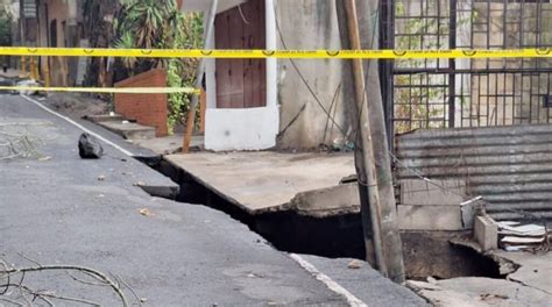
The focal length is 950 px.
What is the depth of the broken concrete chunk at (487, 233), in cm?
881.2
